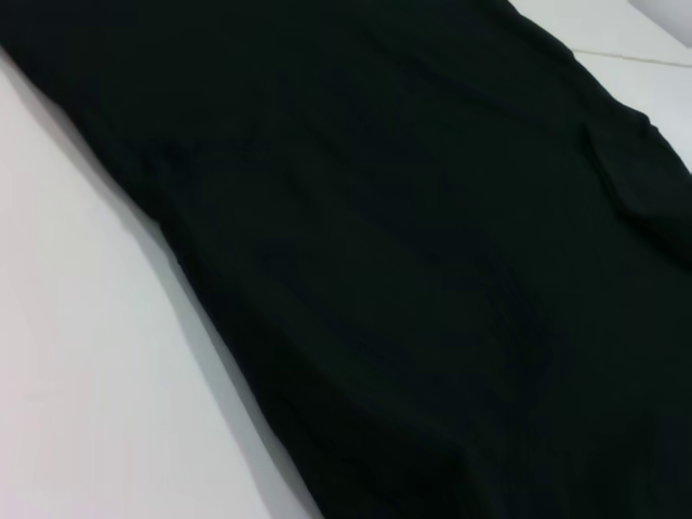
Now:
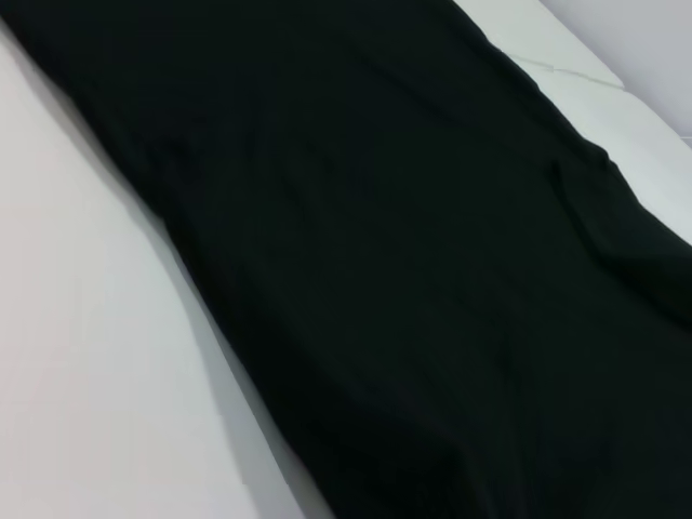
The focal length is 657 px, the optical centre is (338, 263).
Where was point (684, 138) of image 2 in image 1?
out of view
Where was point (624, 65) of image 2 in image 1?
out of view
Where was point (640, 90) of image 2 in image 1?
out of view
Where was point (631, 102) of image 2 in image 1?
out of view
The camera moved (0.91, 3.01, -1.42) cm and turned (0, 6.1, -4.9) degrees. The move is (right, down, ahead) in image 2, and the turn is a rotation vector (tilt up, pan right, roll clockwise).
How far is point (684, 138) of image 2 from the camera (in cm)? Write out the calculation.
Same point in image 1: out of view, so can't triangulate
Depth ≈ 93.6 cm
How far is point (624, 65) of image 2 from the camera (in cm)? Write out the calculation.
Same point in image 1: out of view, so can't triangulate
Depth ≈ 99.1 cm
